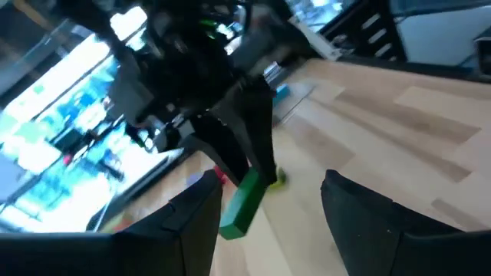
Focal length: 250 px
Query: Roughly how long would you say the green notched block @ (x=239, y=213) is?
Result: 5.5 cm
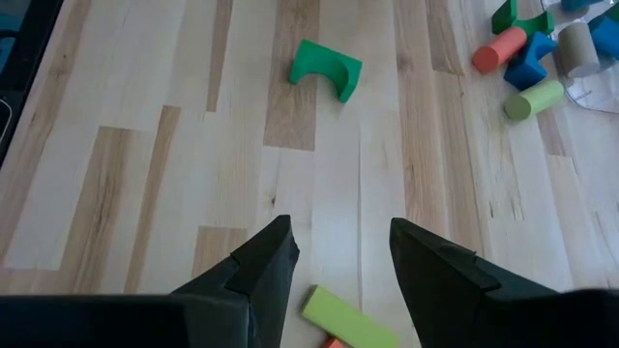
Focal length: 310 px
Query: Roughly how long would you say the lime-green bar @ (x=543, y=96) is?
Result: 6.8 cm
